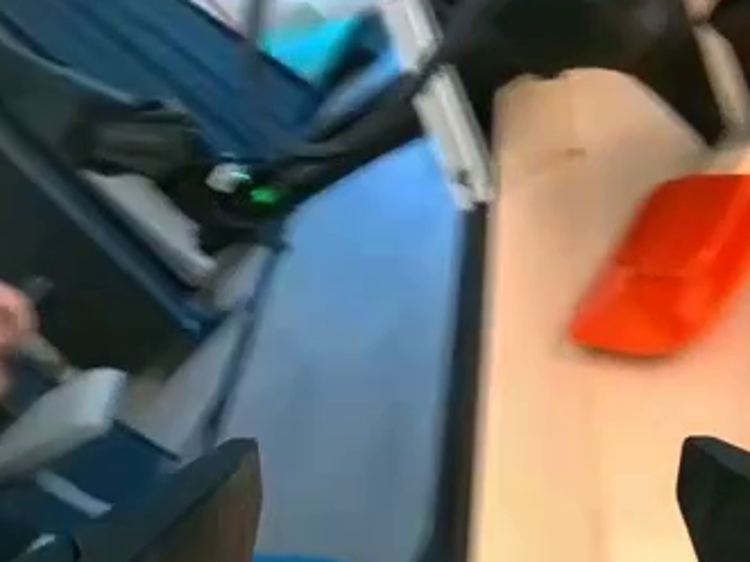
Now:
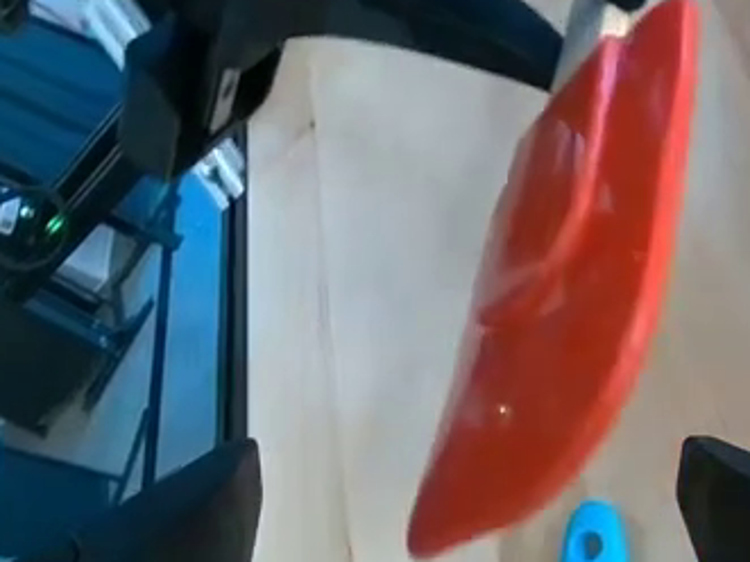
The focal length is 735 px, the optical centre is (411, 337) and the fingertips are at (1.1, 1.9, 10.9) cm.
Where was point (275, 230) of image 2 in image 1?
[526, 235]
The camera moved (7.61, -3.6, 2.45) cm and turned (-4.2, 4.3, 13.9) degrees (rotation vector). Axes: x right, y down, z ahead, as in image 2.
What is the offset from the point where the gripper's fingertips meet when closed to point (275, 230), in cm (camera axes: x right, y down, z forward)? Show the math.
Same point in image 1: (526, 235)
Lens distortion: small
Corrected for the turn = (526, 235) rotated by (4.2, -4.3, -13.9) degrees = (437, 163)
Shift in x = 437 - 275 = 162 px
Pixels from centre = 437 - 411 = 26 px
Depth = (focal length * move right - pixels from centre * move ahead) / shift = (735 * 7.61 - 26 * 2.45) / 162 = (5593.35 - 63.7) / 162 = 5529.65 / 162 = 34.1 cm
Right of the camera = (x - centre x) * depth / focal length = (275 - 411) * 34.1 / 735 = -6.3 cm
Down from the camera = (y - centre y) * depth / focal length = (230 - 337) * 34.1 / 735 = -5.0 cm
Offset = (right, down, depth) - fingertips = (-6.3, -5.0, 34.1) - (1.1, 1.9, 10.9) = (-7.4, -6.9, 23.2) cm
Between the fingers? no
